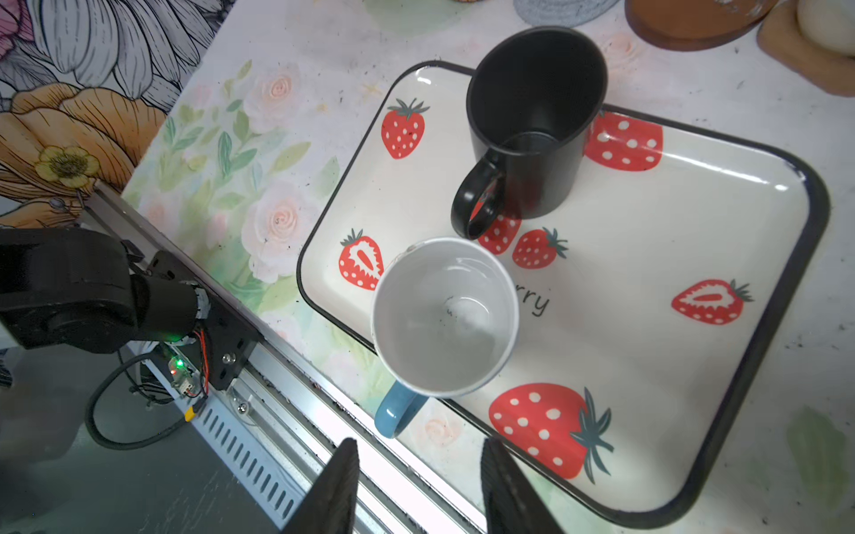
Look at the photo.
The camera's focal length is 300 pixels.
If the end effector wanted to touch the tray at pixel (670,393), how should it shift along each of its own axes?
17.9 centimetres right; 7.1 centimetres down; 9.1 centimetres forward

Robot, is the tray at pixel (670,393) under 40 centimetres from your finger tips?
yes

